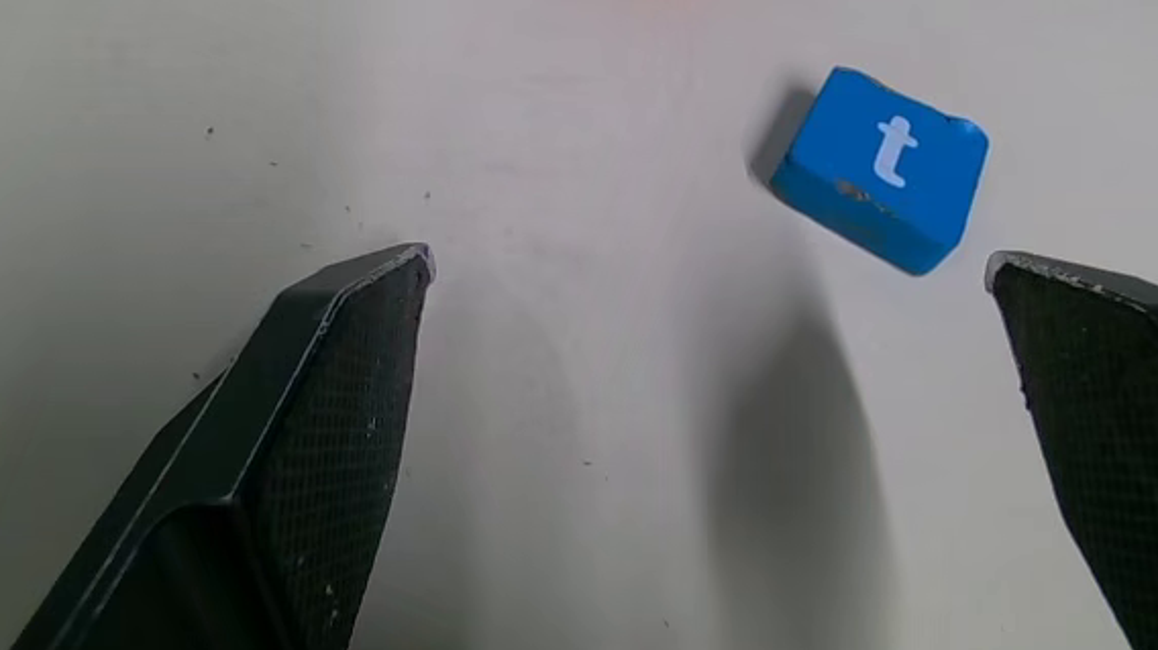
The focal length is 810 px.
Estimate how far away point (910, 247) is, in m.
0.135
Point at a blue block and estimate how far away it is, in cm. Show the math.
Pixel: (881, 170)
Edges: (805, 123), (969, 213)
Size in pixels = sqrt((969 - 805)**2 + (213 - 123)**2) = 187 px
Real size ~ 3.1 cm
Depth = focal length * real size / size in pixels = 810 * 3.1 / 187 = 13.4 cm
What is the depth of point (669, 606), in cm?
10.3
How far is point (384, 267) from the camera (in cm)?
8.9
